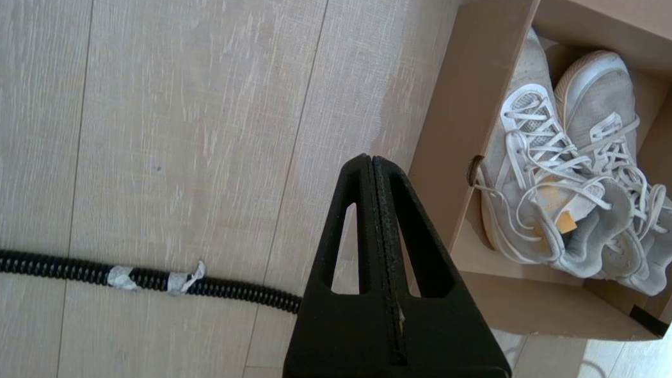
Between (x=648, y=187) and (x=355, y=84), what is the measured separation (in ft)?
1.195

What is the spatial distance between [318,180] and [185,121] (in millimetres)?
153

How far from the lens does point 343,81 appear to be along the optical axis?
1.452ft

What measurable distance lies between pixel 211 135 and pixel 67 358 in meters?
0.301

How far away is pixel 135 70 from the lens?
1.284 feet

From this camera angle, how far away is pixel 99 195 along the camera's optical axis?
1.371 ft

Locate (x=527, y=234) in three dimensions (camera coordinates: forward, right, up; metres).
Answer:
(0.441, 0.204, -0.048)

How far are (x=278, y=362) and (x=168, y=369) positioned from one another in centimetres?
13.2

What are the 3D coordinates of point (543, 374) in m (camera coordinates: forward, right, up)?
(0.654, 0.328, -0.293)

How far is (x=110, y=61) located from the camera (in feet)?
1.260

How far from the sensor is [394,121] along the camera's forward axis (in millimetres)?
470

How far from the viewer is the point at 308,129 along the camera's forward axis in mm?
449

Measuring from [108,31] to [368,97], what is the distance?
26.0 cm

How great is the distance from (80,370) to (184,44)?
0.381 meters

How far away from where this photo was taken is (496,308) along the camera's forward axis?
0.472 metres

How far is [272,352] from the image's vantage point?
523mm

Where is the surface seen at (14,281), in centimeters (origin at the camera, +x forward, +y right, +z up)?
(42.2, -33.1, -9.5)

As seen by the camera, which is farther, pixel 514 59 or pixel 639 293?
pixel 639 293

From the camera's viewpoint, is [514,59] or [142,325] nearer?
[514,59]

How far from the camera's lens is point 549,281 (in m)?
0.579
